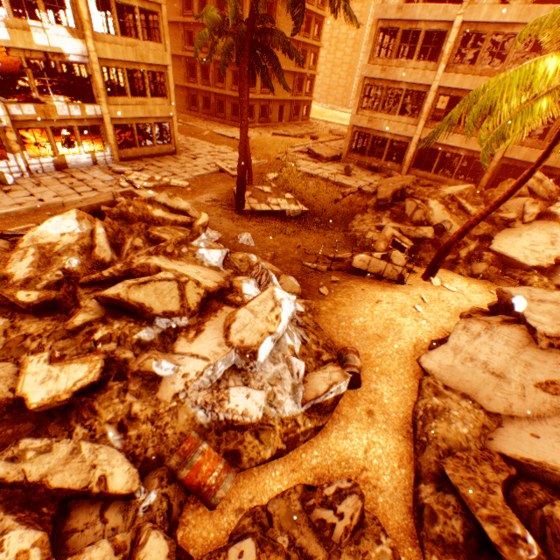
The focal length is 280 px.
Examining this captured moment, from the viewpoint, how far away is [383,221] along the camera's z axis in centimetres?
1427

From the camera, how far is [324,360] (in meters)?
6.64

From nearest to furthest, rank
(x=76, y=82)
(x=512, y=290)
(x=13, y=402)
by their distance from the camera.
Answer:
(x=13, y=402) < (x=512, y=290) < (x=76, y=82)

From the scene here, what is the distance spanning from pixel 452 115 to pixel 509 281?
22.9 feet

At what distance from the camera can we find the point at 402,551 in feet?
13.8

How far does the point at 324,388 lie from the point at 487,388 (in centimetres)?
388

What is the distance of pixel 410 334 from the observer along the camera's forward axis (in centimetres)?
764

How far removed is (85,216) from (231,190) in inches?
359

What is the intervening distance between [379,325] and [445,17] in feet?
63.5

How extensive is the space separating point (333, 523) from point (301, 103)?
46848mm

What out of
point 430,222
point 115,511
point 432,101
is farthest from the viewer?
point 432,101

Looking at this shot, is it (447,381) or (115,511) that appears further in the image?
(447,381)

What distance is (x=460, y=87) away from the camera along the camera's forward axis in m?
16.9

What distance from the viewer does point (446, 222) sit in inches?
518

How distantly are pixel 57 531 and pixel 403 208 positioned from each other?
54.9 feet

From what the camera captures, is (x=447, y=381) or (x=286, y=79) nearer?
(x=447, y=381)

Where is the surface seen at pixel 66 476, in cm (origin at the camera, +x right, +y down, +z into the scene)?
(-264, 243, 346)

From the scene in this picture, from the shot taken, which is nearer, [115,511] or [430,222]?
[115,511]

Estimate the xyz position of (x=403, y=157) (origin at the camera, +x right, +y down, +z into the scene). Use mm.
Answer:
(8989, -8925, 20328)

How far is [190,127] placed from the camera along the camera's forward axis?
3111 centimetres

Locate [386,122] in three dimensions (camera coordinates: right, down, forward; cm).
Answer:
(758, -1125, 1995)

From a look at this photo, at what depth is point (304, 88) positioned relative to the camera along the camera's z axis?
40.1 m

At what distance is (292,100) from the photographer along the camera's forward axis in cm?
3844
